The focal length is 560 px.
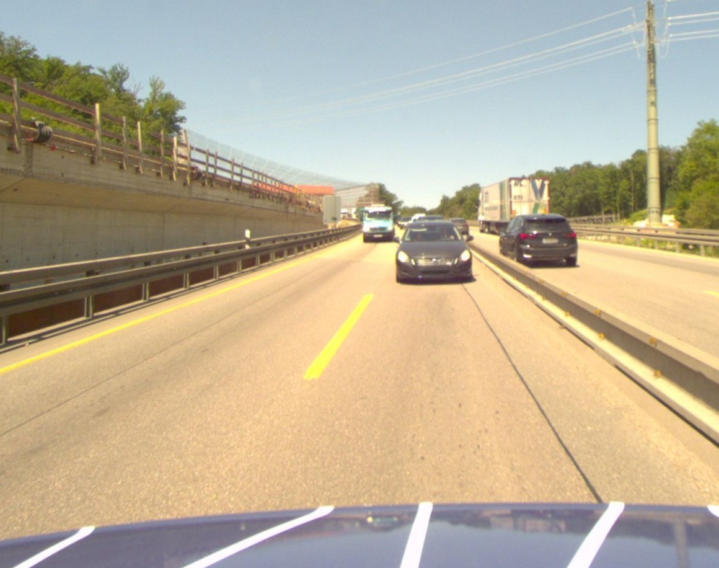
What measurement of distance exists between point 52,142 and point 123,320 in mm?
6979

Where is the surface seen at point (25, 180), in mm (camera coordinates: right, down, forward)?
(-7740, -2553, 14233)

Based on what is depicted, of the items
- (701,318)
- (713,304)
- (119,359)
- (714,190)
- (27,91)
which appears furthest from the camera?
(714,190)

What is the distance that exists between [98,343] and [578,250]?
10.7 meters

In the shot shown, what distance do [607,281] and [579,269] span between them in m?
0.90

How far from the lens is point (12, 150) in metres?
13.6

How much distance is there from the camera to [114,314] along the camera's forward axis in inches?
479

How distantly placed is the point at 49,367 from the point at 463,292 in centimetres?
761

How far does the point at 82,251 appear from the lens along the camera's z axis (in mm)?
18560

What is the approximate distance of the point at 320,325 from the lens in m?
9.28

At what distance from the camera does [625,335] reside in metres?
5.27

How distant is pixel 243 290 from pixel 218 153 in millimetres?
14405

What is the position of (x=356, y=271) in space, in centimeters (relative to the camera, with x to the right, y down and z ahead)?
(3, -46, 1770)

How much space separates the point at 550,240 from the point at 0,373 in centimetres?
1106

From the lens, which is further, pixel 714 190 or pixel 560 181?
pixel 714 190

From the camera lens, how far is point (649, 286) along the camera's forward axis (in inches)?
470

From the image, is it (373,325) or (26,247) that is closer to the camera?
(373,325)

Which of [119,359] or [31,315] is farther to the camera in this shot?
[31,315]

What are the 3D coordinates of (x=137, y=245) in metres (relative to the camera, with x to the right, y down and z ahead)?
(-7.99, -1.56, 21.98)

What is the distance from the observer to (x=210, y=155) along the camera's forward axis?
84.0ft

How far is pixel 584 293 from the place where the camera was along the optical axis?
11.3 meters

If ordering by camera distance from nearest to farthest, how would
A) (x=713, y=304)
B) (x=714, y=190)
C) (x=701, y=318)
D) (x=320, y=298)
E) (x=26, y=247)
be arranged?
(x=701, y=318) < (x=713, y=304) < (x=320, y=298) < (x=26, y=247) < (x=714, y=190)

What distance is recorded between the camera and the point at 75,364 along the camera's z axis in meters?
7.55
